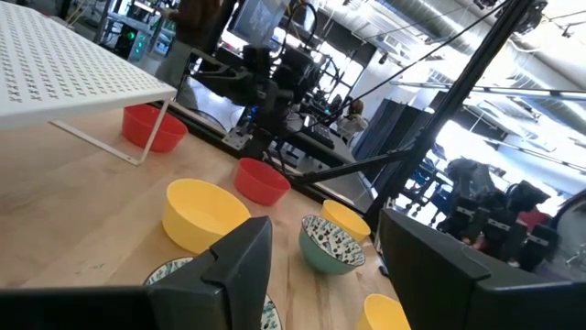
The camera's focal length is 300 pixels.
Seen from the camera, the red mini bowl at pixel x=261, y=193 lies at a depth of 22.2 inches.
Seen from the camera, the yellow bowl at pixel x=206, y=212 lies at a depth of 16.7 inches.
Edge to edge, the red mini bowl at pixel x=261, y=193 spans 3.9 inches.
